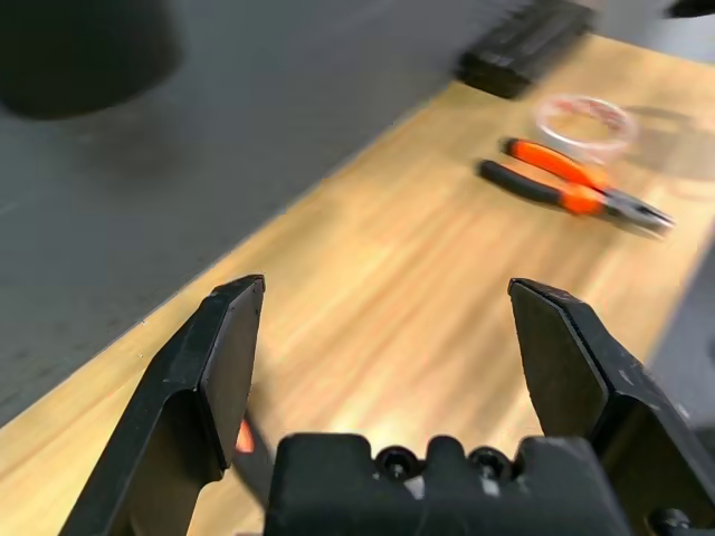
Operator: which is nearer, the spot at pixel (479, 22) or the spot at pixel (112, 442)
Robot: The spot at pixel (112, 442)
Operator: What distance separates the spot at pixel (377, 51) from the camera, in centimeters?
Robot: 37.1 centimeters
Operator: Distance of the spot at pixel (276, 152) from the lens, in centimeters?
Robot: 33.9 centimeters
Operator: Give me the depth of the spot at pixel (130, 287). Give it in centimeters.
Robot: 29.4 centimeters
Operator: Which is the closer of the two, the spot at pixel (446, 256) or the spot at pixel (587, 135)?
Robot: The spot at pixel (446, 256)
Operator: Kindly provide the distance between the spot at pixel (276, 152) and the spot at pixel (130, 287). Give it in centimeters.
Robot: 14.3 centimeters
